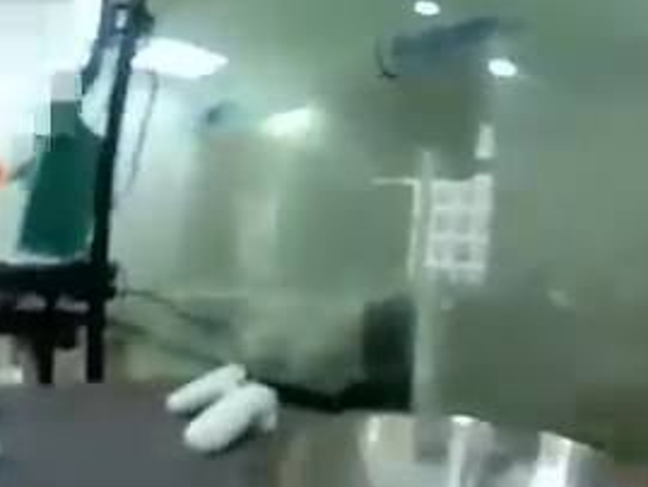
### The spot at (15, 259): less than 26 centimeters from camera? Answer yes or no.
No.

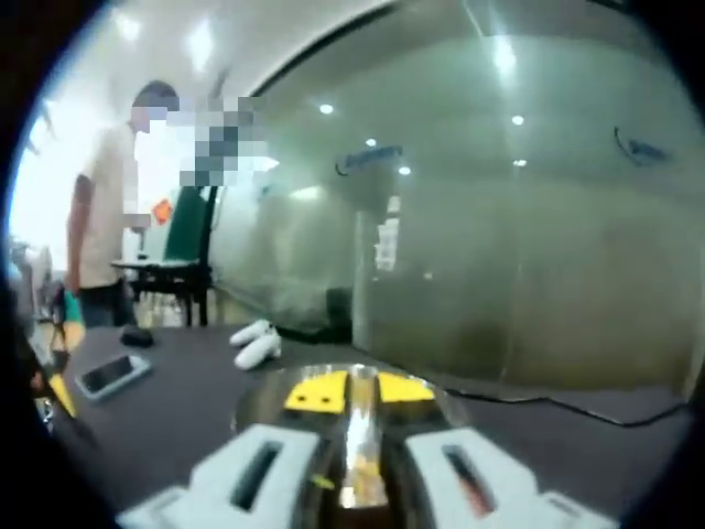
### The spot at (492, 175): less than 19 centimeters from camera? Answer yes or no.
No.

